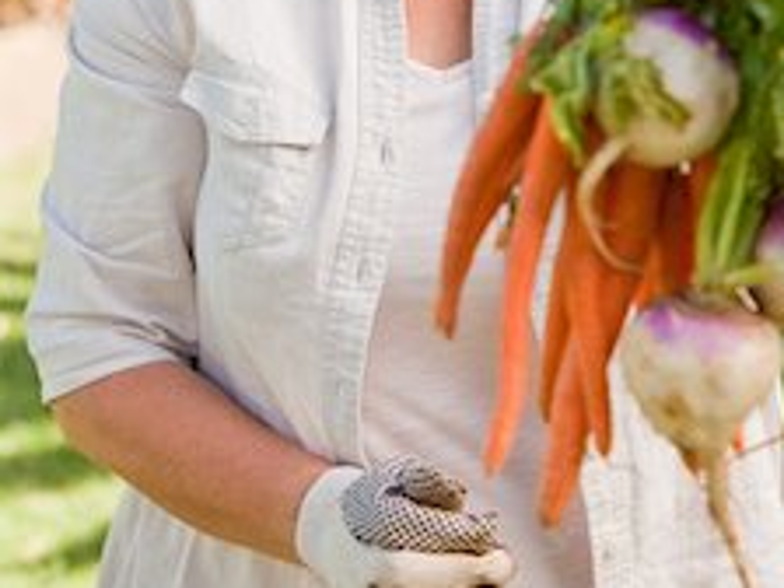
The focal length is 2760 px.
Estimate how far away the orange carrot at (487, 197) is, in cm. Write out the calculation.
Edge pixels: (529, 36), (445, 334)
Physical span ≈ 20.2 cm
Apparent span = √((529 − 445)² + (334 − 36)²) = 310 px
Depth = focal length × physical span / apparent span = 2760 × 20.2 / 310 = 179.8 cm
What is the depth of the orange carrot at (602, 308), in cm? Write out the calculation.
Edge pixels: (614, 164), (578, 469)
Physical span ≈ 19.7 cm
Apparent span = √((614 − 578)² + (469 − 164)²) = 307 px
Depth = focal length × physical span / apparent span = 2760 × 19.7 / 307 = 177.1 cm
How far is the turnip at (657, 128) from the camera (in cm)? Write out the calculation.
Edge pixels: (704, 27), (590, 241)
Physical span ≈ 13.7 cm
Apparent span = √((704 − 590)² + (241 − 27)²) = 242 px
Depth = focal length × physical span / apparent span = 2760 × 13.7 / 242 = 156.2 cm
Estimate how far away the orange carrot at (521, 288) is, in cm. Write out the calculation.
Edge pixels: (551, 125), (490, 467)
Physical span ≈ 22.2 cm
Apparent span = √((551 − 490)² + (467 − 125)²) = 347 px
Depth = focal length × physical span / apparent span = 2760 × 22.2 / 347 = 176.6 cm
